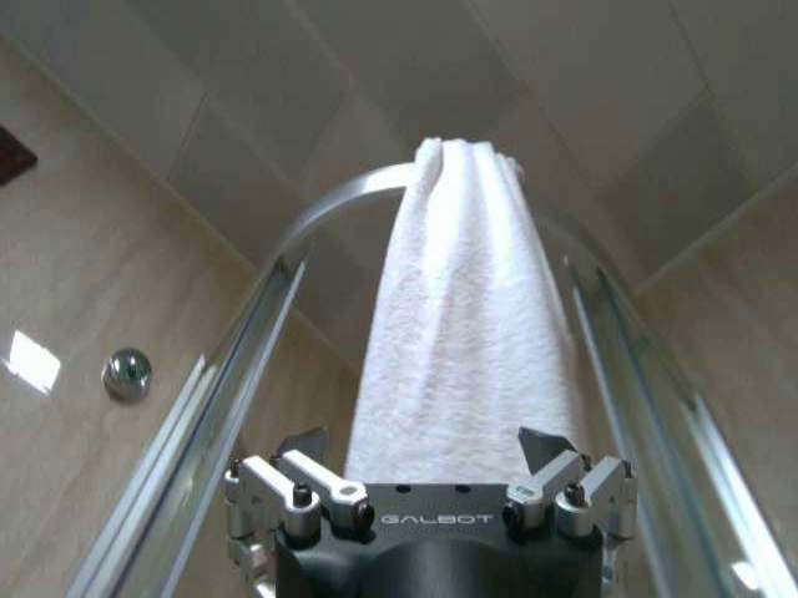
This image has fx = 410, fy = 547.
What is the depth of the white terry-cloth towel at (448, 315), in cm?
36.0
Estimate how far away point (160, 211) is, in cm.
117.4
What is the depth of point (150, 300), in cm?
104.3
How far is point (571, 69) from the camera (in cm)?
97.5
